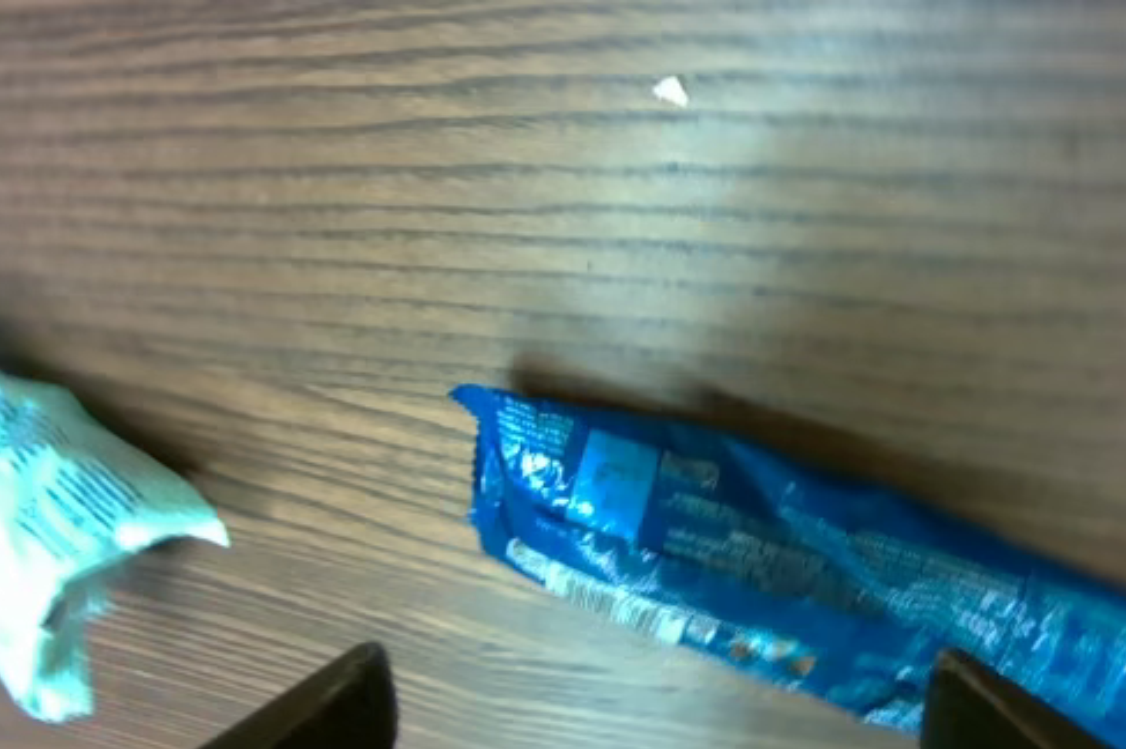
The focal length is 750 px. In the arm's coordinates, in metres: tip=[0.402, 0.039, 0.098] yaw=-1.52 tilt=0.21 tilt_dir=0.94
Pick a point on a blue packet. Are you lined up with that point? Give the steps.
Blue packet: pixel (766, 562)
Going straight down, the gripper lands at: (714, 462)
Error right in the picture ≈ 0.014 m
Error up in the picture ≈ -0.021 m
Picture right, in the arm's axes = (cos(yaw), sin(yaw)) = (cos(-1.52), sin(-1.52)) = (0.051, -0.999)
Picture up, in the arm's axes = (-sin(yaw), cos(yaw)) = (0.999, 0.051)
Move = error right × picture right + error up × picture up = 0.014 × (0.051, -0.999) + (-0.021) × (0.999, 0.051) = (-0.020, -0.015) m
Target = tip + move = (0.402, 0.039) + (-0.020, -0.015) = (0.382, 0.024) m
Length of the move = √((-0.020)² + (-0.015)²) = 0.025 m
Lined up (within 0.02 m)? 0.025 ≥ 0.02, so no
